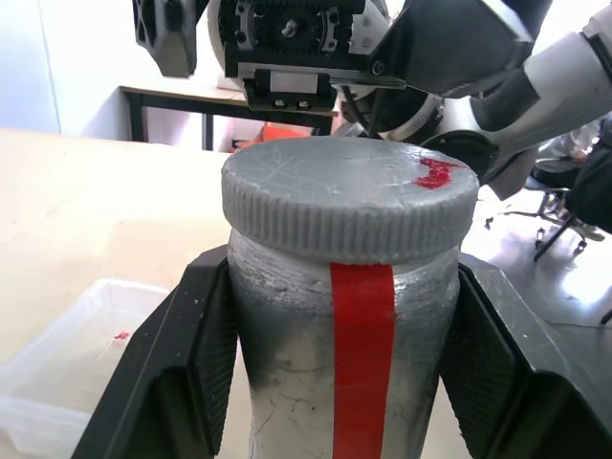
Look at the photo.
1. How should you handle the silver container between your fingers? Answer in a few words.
Grip its sides firmly, keep it upright.
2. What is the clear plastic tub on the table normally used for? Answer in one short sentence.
It is normally used for holding or storing small items.
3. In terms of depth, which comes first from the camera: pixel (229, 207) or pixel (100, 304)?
pixel (229, 207)
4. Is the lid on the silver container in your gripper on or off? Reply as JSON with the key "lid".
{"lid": "on"}
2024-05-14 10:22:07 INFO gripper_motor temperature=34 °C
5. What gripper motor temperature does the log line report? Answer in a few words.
34 °C
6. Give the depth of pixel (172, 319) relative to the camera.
around 7 centimetres
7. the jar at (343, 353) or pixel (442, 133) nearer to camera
the jar at (343, 353)
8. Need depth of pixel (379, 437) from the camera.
around 7 centimetres
